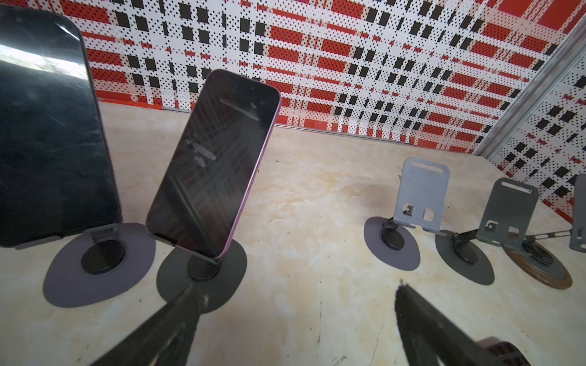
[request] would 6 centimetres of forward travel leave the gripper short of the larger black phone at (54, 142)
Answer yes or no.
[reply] Yes
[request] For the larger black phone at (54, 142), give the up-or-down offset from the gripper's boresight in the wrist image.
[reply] 4.4 centimetres up
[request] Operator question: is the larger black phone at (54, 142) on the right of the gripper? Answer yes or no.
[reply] No
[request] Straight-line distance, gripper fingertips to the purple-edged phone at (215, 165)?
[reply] ~12.4 centimetres
